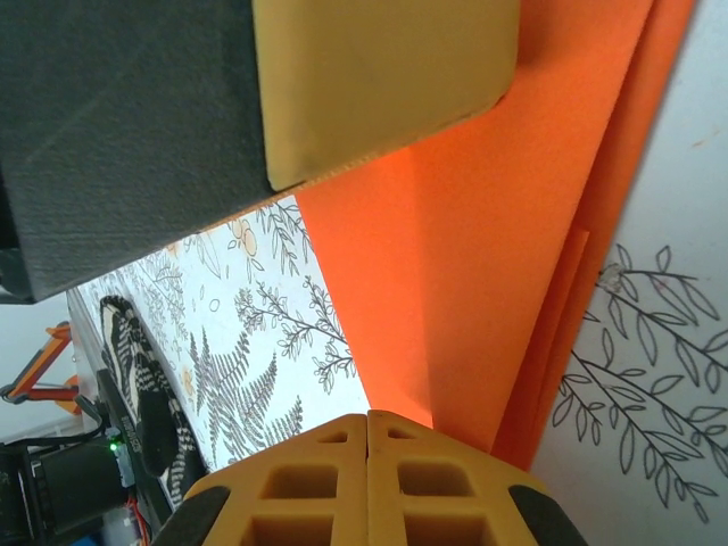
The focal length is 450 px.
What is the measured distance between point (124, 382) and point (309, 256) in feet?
0.884

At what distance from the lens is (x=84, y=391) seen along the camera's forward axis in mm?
594

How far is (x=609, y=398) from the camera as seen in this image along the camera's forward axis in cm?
7.1

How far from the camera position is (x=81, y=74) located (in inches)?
1.73

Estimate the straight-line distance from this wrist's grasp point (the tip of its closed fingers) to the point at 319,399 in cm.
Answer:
4.9

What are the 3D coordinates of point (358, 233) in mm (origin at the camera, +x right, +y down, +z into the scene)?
(-2, -9, 108)

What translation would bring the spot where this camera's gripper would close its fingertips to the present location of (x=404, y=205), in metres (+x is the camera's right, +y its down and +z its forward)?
(0.008, -0.048, 0.002)

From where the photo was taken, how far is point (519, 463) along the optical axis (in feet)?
0.279

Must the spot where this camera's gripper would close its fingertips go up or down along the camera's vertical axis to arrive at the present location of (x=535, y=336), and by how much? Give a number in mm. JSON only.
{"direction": "up", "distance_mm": 23}

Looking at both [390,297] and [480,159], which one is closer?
[480,159]

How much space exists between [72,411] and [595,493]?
0.811 m

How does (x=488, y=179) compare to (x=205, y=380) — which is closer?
(x=488, y=179)

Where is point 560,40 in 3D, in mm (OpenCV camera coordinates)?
(28, -33, 64)

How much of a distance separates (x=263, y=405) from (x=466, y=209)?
124 millimetres

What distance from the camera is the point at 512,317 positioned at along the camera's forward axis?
0.080 meters

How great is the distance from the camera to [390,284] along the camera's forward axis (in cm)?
10.4

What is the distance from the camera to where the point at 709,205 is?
0.187 feet

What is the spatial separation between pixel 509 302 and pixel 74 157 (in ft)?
0.223

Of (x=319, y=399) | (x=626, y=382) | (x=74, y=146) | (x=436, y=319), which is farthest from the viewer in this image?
(x=319, y=399)

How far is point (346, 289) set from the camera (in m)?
0.116

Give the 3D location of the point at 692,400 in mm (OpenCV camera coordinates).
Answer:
(46, 18, 62)

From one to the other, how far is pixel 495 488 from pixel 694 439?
0.095 ft

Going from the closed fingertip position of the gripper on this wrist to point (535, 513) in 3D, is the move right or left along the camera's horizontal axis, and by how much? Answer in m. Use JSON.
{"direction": "right", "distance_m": 0.021}

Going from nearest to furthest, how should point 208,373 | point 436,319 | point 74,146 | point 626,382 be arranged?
point 74,146
point 626,382
point 436,319
point 208,373

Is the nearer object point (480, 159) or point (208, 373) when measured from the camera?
point (480, 159)

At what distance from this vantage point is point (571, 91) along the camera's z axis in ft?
0.215
